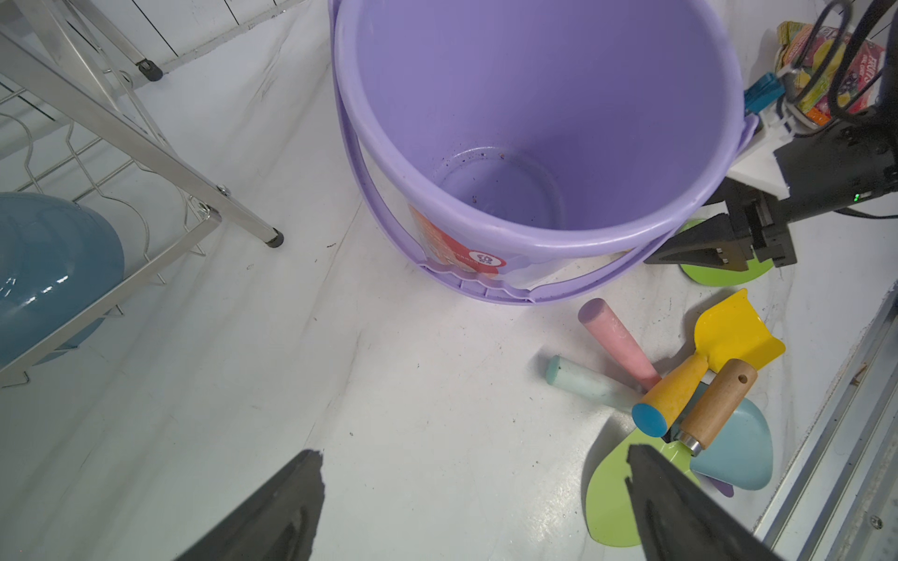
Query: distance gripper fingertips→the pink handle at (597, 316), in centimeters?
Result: about 18.7 cm
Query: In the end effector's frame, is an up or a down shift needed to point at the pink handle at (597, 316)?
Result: down
